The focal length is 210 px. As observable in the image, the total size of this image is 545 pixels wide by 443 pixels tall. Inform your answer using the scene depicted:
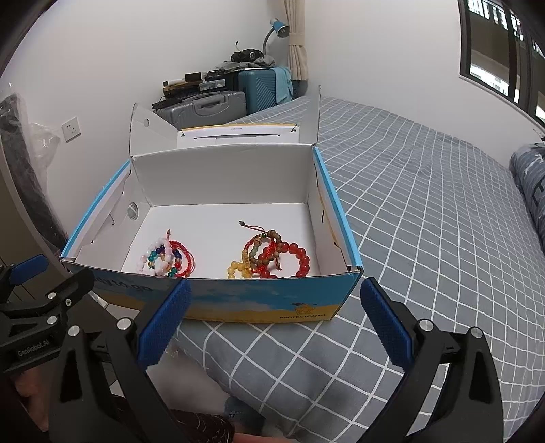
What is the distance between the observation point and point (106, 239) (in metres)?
0.243

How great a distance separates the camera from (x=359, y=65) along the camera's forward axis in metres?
0.925

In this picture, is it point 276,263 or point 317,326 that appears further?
point 276,263

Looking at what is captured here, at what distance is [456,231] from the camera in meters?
0.351

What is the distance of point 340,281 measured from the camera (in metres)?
0.164

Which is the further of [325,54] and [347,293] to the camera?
[325,54]

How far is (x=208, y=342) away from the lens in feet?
0.702

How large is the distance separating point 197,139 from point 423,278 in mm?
612

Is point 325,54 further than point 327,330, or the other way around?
point 325,54

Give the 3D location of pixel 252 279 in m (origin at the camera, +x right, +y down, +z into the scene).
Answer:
(-0.020, 0.044, 0.155)

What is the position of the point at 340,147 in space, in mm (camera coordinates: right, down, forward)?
(214, -255, 668)

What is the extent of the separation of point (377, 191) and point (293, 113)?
2.365ft

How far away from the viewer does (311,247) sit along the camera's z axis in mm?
317

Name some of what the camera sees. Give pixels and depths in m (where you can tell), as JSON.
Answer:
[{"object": "open cardboard box", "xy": [238, 167], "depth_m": 0.339}, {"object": "grey checked bed", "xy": [425, 204], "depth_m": 0.431}, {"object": "rolled quilt", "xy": [531, 184]}, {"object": "lamp", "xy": [278, 29]}]

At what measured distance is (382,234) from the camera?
0.339m

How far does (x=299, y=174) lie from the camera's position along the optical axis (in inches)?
13.84

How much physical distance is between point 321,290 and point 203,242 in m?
0.220

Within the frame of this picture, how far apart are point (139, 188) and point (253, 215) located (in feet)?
0.772
